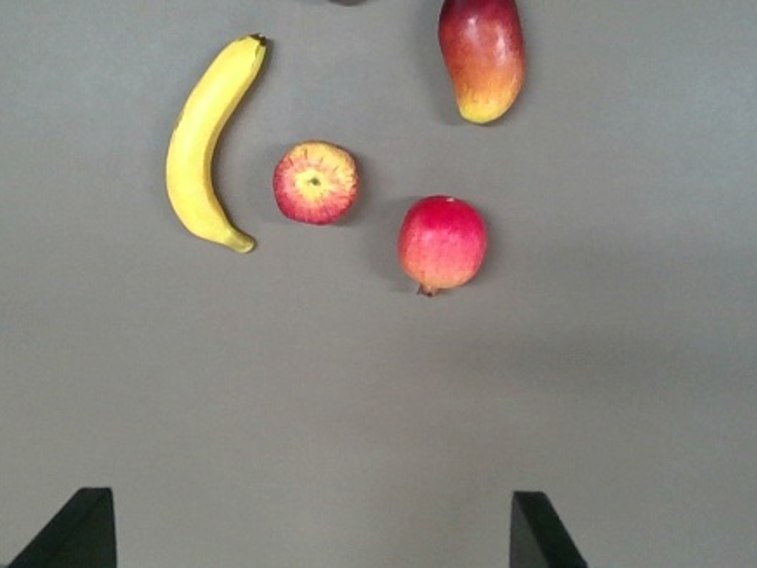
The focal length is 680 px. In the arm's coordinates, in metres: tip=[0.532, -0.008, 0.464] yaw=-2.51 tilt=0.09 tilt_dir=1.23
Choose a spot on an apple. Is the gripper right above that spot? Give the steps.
Apple: pixel (316, 183)
Going straight down, the gripper lands at: (381, 267)
Offset right in the image ~ -0.051 m
Offset up in the image ~ 0.079 m
Image right, in the arm's axes = (cos(yaw), sin(yaw)) = (cos(-2.51), sin(-2.51)) = (-0.807, -0.590)
Image up, in the arm's axes = (-sin(yaw), cos(yaw)) = (0.590, -0.807)
Move = offset right * image right + offset up * image up = -0.051 * (-0.807, -0.590) + 0.079 * (0.590, -0.807) = (0.088, -0.034) m
Target = tip + move = (0.532, -0.008) + (0.088, -0.034) = (0.620, -0.042) m
Distance to move = sqrt(0.088**2 + (-0.034)**2) = 0.094 m
Lined up (within 0.02 m)? 0.094 >= 0.02, so no
